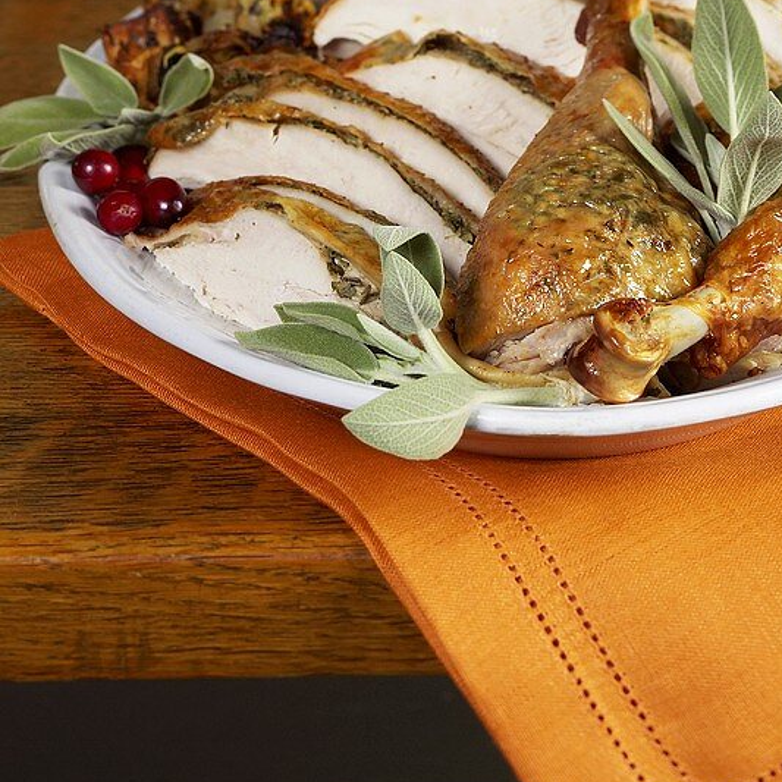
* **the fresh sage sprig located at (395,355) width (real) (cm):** 6
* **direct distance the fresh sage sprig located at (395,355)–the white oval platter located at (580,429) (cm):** 6
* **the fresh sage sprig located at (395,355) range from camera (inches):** 34
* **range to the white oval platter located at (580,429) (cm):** 86
